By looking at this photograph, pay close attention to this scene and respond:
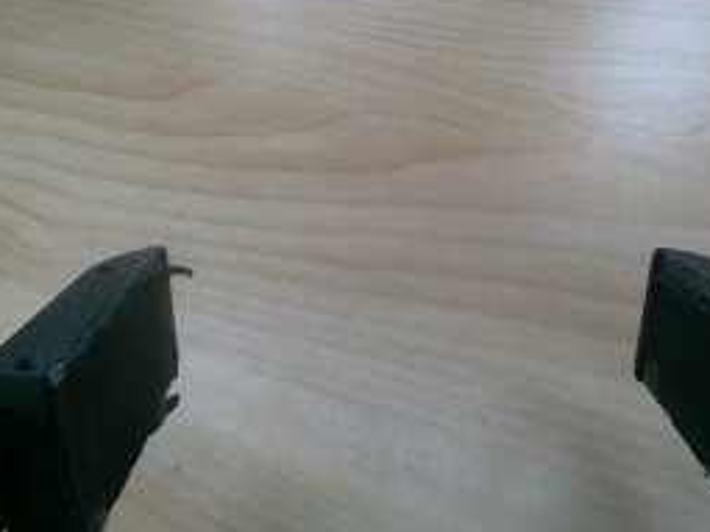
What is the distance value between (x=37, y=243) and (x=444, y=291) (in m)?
0.108

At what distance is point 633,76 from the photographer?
174 millimetres

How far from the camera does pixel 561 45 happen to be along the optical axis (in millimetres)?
186

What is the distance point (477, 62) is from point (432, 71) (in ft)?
0.046

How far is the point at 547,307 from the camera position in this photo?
0.439 feet

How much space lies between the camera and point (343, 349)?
13.3 centimetres

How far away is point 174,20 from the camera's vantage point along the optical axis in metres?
0.217

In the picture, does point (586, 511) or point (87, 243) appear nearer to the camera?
point (586, 511)

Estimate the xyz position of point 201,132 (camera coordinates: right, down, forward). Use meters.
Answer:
(-0.046, -0.040, 0.180)

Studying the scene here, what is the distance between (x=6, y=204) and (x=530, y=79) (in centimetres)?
15.6

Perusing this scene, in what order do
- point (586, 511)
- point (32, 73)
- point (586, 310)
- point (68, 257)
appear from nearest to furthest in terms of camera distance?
1. point (586, 511)
2. point (586, 310)
3. point (68, 257)
4. point (32, 73)

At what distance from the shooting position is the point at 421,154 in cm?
16.5

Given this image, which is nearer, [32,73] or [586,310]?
[586,310]

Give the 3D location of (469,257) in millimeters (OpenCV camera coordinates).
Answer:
(27, -2, 144)

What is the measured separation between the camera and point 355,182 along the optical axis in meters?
0.161

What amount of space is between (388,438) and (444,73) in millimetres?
114

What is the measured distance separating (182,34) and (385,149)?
0.095 meters

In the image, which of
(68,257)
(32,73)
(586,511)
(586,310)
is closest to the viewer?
(586,511)

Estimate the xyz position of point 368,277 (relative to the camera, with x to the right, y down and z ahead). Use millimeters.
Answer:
(3, 3, 143)

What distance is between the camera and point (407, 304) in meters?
0.138

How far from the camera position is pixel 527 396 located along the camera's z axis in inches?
4.84

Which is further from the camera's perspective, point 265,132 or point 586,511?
point 265,132
